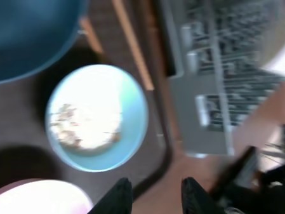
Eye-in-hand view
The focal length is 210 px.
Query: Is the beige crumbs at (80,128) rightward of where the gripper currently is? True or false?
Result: False
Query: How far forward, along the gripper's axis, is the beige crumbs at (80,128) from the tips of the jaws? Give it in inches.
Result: 5.6 in
